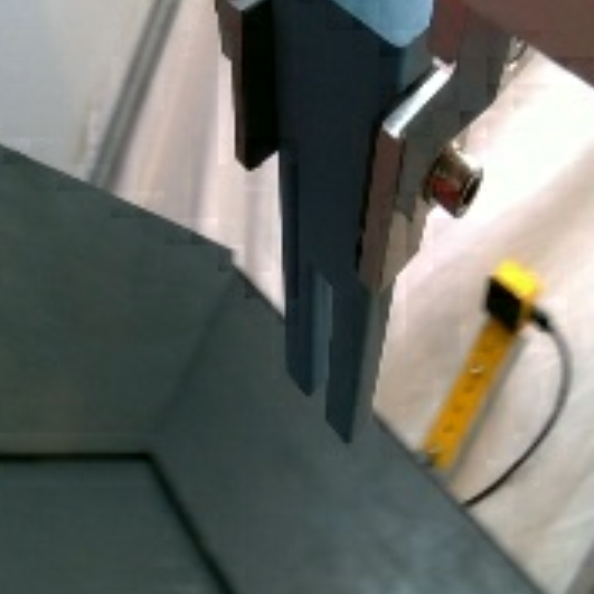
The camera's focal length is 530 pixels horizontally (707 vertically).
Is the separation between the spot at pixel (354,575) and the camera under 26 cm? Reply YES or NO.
NO

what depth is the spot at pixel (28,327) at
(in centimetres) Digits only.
46.3

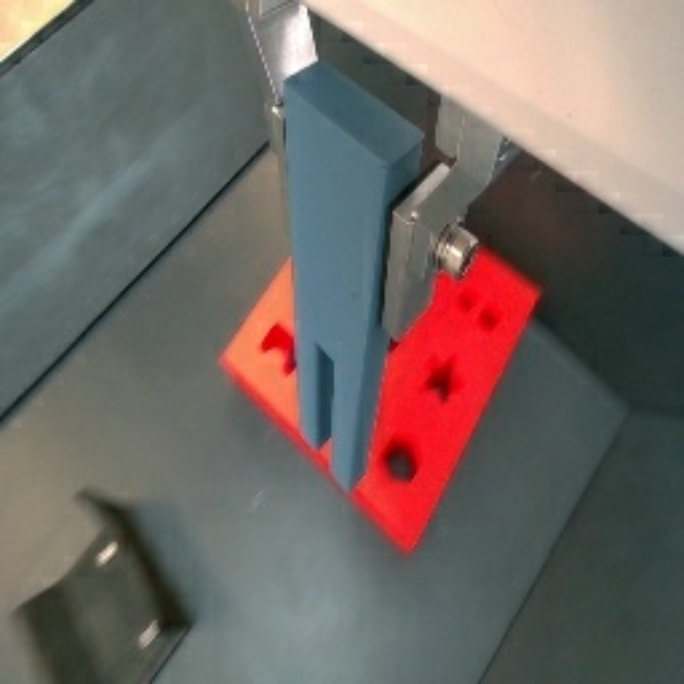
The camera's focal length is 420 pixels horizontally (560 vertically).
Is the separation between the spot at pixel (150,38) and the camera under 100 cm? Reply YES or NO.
YES

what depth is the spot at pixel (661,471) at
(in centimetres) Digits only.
36.7

